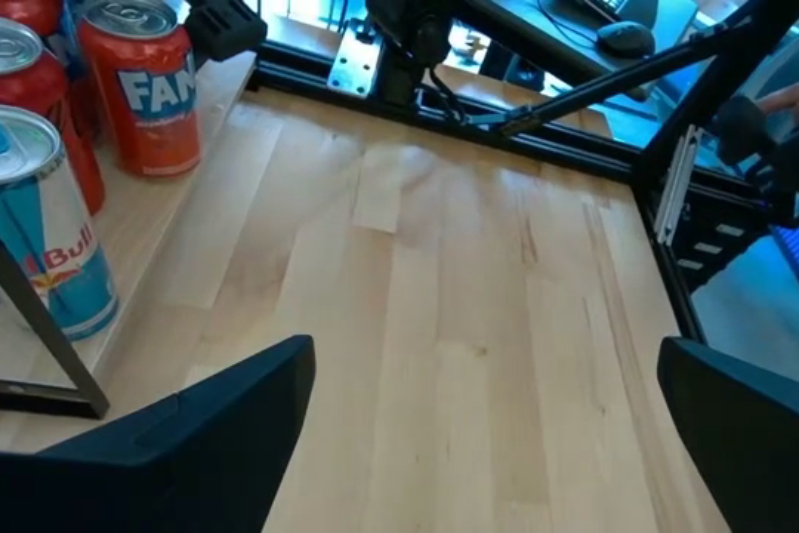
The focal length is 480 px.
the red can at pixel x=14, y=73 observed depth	250 millimetres
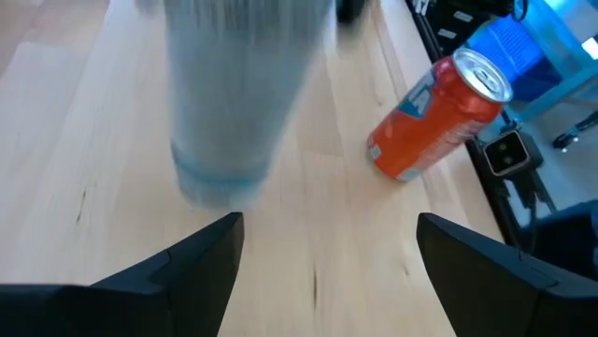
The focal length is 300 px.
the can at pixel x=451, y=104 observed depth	228 millimetres
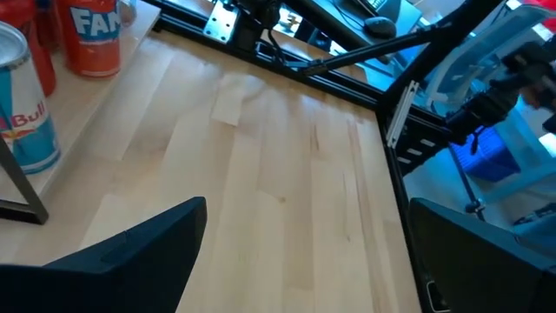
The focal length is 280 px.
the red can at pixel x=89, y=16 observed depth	292 millimetres
